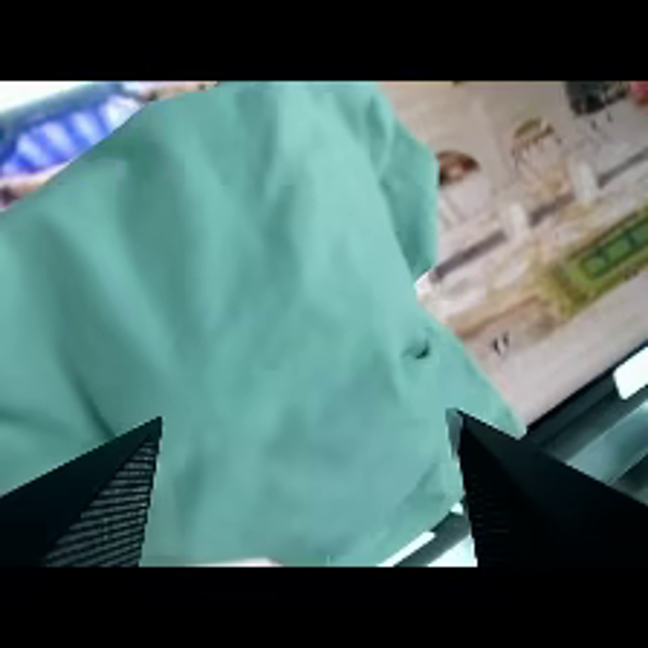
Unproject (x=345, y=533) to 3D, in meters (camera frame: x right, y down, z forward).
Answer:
(0.027, 0.125, 0.436)

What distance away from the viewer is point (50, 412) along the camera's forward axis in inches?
14.01

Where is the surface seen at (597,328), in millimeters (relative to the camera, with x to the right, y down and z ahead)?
(226, -5, 531)

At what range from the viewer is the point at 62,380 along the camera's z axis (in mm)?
356

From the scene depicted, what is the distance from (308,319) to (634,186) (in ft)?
0.978

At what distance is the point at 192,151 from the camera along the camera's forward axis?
362 millimetres

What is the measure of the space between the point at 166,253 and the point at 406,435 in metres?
0.192

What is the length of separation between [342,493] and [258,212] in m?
0.178

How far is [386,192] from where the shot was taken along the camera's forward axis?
431 millimetres

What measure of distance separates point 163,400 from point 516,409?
265 millimetres

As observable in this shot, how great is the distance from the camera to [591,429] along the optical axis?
53.5 centimetres

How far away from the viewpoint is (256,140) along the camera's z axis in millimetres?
376

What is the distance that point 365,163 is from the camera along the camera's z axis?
0.414 metres

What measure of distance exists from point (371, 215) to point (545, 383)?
20.0cm

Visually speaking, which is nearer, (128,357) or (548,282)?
(128,357)

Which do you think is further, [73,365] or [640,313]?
[640,313]

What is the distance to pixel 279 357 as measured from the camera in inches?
15.72

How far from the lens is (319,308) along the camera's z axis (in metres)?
0.403

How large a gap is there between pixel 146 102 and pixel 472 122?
21.4 cm

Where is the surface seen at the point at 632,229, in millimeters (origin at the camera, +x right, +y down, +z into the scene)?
(253, -81, 533)
